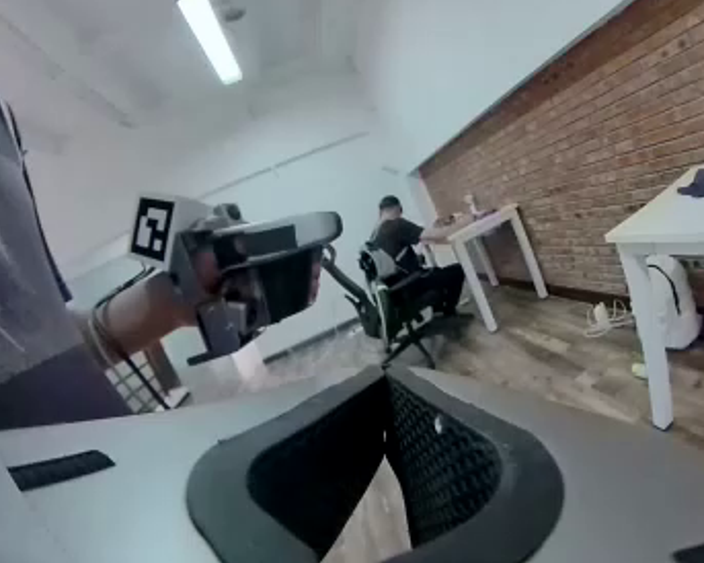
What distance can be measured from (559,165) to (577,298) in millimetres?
938

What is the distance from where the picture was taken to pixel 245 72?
3.162 meters

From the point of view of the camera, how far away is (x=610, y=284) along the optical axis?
4.818 ft

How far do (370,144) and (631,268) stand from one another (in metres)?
3.402

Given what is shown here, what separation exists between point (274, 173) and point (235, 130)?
755 millimetres

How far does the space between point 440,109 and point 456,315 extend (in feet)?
5.483

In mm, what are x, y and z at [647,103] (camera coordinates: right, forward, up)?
(1173, 776, 649)

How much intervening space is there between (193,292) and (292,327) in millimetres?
3624

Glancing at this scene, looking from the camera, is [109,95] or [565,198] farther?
[109,95]

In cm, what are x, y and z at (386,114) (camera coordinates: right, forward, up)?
(38.8, 322.1, 192.7)

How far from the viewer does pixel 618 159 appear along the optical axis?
3.452ft

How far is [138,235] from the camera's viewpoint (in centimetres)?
26.7

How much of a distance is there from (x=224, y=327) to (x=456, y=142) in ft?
8.682

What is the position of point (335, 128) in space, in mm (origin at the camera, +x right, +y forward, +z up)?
(-227, 3510, 1870)

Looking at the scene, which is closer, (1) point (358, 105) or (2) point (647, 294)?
(2) point (647, 294)

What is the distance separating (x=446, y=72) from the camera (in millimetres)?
1797

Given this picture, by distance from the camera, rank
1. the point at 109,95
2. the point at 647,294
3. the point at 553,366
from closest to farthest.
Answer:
the point at 647,294, the point at 553,366, the point at 109,95

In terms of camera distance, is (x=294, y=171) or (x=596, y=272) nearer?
(x=596, y=272)

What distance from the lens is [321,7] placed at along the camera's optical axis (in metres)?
2.341

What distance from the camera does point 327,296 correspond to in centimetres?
375.3

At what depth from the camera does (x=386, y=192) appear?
144.27 inches

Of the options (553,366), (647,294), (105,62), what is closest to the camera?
(647,294)

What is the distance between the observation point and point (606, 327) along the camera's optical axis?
1414mm
